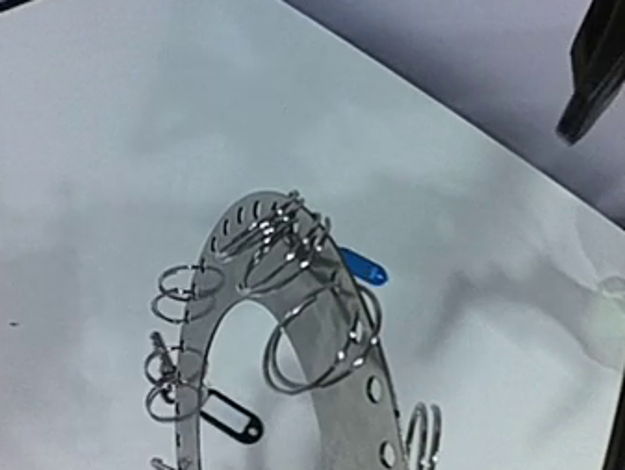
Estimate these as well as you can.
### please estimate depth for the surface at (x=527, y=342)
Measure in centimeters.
52.6cm

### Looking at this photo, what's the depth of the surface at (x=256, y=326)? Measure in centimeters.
45.1cm

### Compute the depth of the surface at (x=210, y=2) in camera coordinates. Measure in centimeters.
71.1cm

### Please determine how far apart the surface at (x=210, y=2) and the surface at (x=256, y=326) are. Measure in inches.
17.0in

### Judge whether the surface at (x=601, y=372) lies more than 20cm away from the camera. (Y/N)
Y

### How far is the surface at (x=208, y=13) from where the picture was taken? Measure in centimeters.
69.5cm

